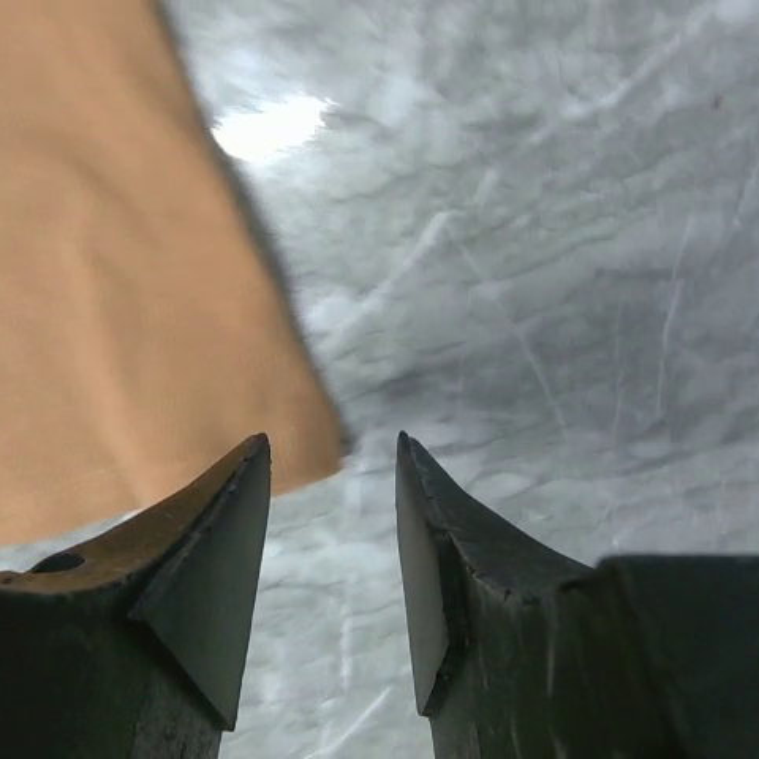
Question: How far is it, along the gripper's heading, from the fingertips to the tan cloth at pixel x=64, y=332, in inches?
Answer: 1.8 inches ahead.

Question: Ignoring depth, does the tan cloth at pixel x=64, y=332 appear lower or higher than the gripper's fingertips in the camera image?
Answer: In the camera image, the tan cloth at pixel x=64, y=332 appears higher than the gripper's fingertips.

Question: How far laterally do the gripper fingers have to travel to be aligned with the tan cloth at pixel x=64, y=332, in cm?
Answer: It comes to 8.0 centimetres to the left.

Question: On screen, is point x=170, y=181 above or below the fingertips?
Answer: In the frame, point x=170, y=181 is above the fingertips.

